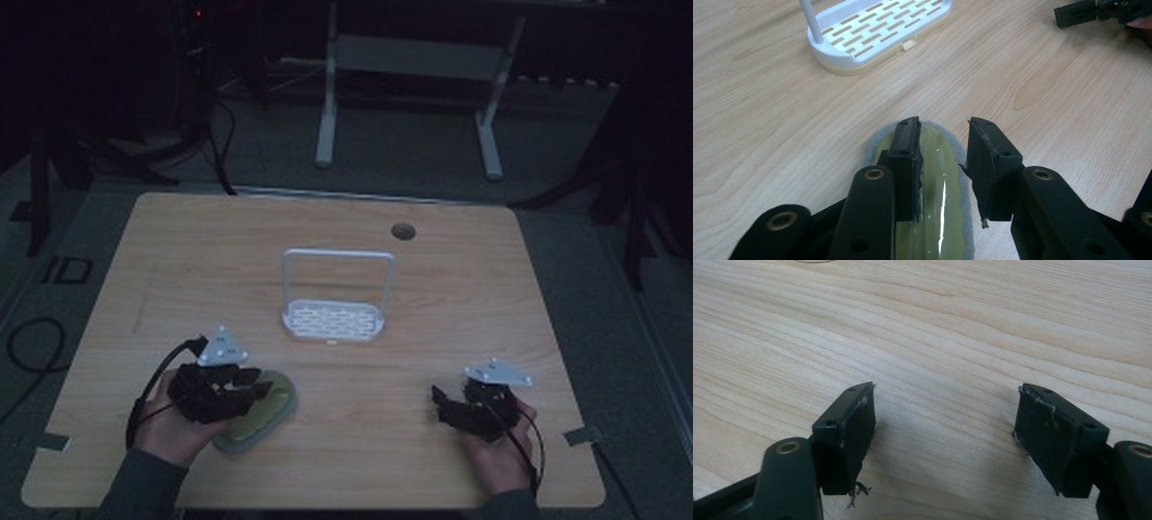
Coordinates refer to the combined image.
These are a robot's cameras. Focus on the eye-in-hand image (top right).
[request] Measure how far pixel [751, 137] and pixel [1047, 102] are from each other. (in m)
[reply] 0.274 m
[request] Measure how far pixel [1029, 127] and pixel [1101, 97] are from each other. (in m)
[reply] 0.095 m
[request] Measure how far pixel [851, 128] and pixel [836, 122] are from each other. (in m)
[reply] 0.015 m
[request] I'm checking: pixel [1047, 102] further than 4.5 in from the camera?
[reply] Yes
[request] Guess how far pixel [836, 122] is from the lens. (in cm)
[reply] 20.7 cm
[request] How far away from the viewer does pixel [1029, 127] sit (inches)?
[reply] 8.7 in
